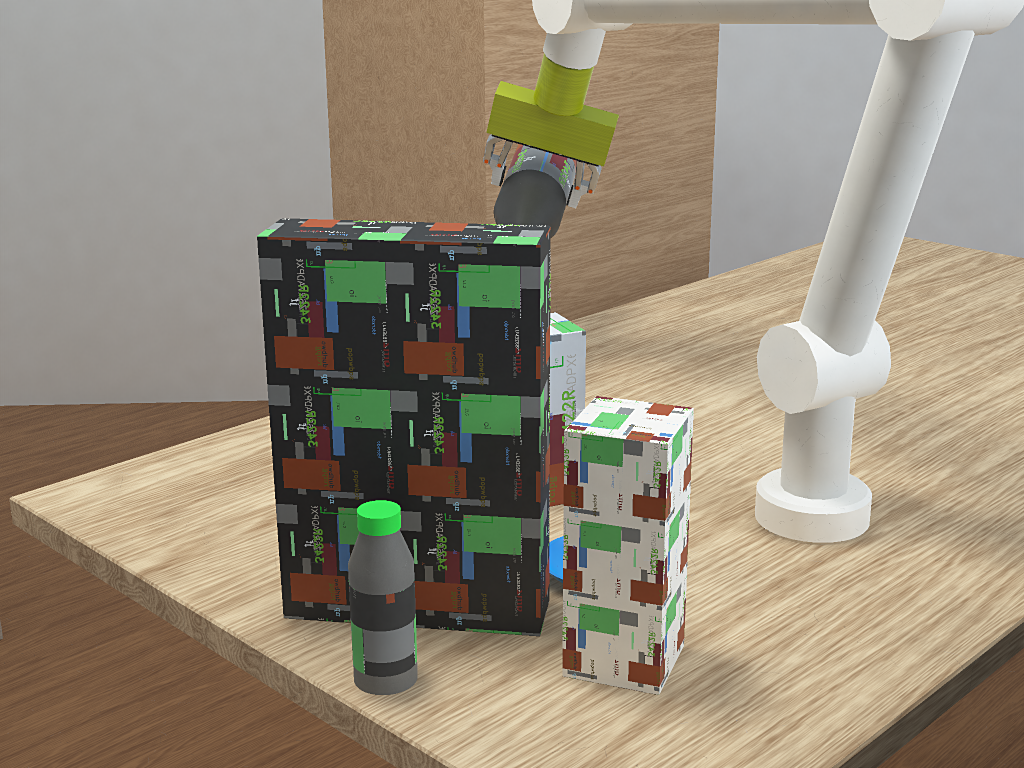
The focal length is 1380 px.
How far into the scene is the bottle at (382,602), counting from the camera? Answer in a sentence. The depth is 94.9 centimetres.
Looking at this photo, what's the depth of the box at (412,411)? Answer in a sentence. It's 100.2 centimetres away.
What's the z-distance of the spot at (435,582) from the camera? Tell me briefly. 104.7 centimetres.
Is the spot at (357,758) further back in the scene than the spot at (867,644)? Yep
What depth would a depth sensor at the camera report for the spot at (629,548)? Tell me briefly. Roughly 94.2 centimetres.
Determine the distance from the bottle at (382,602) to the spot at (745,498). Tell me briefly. ~45.9 centimetres
